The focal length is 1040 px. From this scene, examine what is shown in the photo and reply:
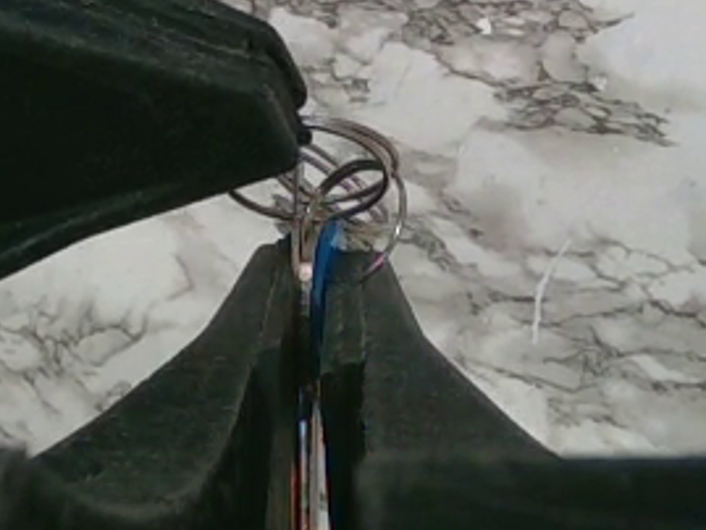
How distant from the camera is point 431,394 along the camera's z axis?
9.3 centimetres

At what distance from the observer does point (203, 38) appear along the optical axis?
0.114 meters

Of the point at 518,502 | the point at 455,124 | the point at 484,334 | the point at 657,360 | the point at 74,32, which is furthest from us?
the point at 455,124

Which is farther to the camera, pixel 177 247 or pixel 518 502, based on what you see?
pixel 177 247

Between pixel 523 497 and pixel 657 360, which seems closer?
pixel 523 497

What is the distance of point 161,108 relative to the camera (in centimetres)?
11.2

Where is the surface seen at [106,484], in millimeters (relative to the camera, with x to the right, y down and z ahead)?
(-17, 15, 72)

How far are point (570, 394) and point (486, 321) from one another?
40 mm

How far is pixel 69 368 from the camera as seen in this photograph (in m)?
0.426

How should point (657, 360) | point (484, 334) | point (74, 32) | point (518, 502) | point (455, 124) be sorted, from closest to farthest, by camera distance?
point (518, 502)
point (74, 32)
point (657, 360)
point (484, 334)
point (455, 124)

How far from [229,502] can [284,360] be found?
0.131 feet

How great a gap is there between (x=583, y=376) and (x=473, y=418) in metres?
0.278

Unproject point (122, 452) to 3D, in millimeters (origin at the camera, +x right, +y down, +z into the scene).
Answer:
(-17, 14, 80)

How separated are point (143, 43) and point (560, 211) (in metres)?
0.287

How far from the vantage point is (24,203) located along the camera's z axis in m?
0.122

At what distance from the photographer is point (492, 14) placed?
1.364ft

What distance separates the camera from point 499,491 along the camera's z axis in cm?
3.5

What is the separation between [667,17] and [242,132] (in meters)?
0.316

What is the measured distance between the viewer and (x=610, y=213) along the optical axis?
1.219 feet

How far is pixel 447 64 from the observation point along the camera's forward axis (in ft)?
1.362

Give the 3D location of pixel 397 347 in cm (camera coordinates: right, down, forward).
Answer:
(0.4, 0.8, 10.5)

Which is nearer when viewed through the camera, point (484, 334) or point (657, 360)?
point (657, 360)

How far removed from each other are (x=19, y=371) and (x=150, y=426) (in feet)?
1.213
